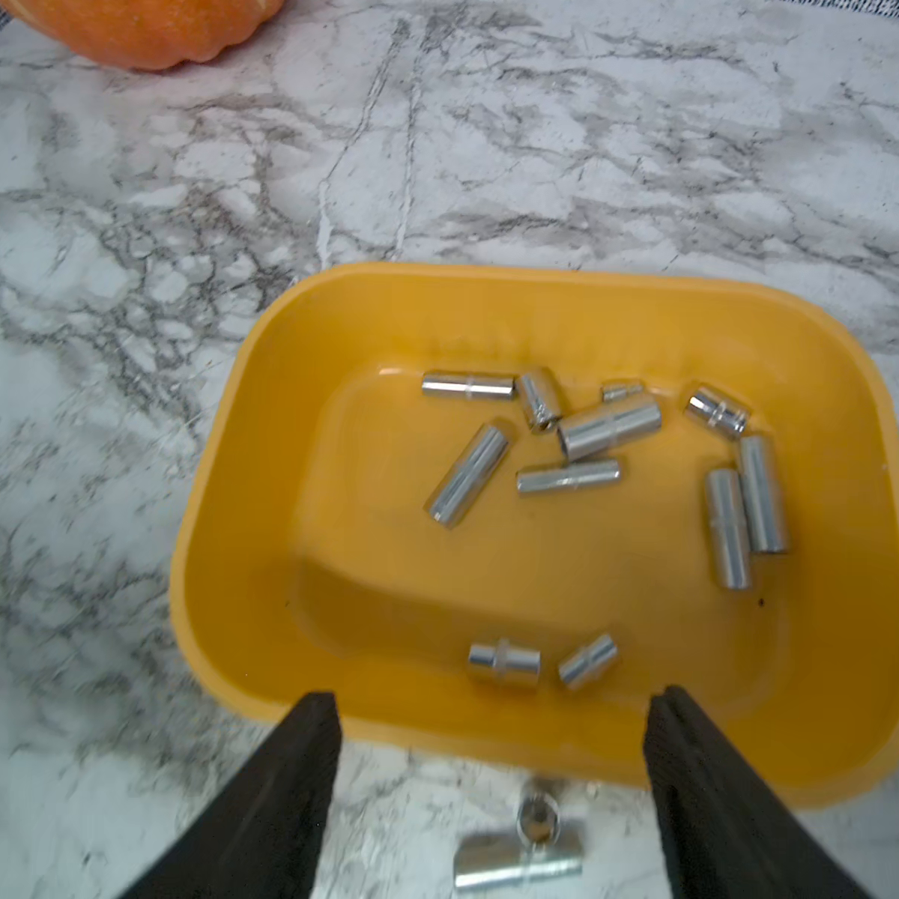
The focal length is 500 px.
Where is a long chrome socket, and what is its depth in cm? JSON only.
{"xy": [479, 460], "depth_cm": 23.4}
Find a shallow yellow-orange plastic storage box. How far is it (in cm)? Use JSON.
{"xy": [329, 591], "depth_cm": 23.0}
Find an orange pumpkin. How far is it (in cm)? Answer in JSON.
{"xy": [119, 32], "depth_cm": 32.0}
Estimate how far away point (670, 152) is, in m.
0.314
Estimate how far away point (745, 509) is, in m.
0.219
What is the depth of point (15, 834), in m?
0.206
